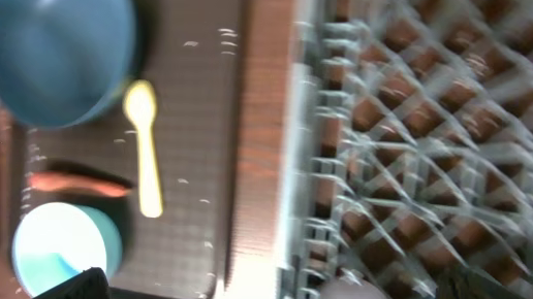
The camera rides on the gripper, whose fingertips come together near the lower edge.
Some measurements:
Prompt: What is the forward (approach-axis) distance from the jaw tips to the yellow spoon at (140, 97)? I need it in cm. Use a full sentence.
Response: The yellow spoon at (140, 97) lies ahead of the gripper tips, along the gripper axis, by 31.3 cm.

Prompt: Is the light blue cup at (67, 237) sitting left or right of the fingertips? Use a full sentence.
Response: To grasp the light blue cup at (67, 237), the jaws have to slide left.

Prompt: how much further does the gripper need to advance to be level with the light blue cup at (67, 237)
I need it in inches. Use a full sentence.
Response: Counting only the direction the gripper points, the light blue cup at (67, 237) is ahead of the jaw tips by 10.5 in.

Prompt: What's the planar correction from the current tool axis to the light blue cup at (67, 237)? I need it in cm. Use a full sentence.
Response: To center the light blue cup at (67, 237) on the tool axis, the gripper moves 24.8 cm left and 17.2 cm down.

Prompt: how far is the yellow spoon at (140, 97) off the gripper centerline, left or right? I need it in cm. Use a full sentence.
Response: The horizontal offset in the image from the tool tip to the yellow spoon at (140, 97) is 14.8 cm left.

